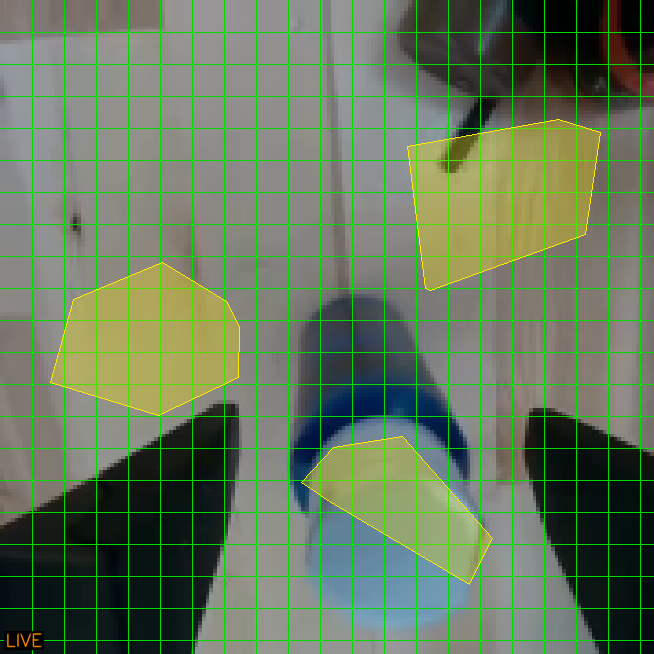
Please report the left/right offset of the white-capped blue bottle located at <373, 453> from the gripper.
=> Left 0.4 centimetres.
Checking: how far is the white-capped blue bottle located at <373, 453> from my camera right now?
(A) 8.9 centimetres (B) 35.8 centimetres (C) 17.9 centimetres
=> A
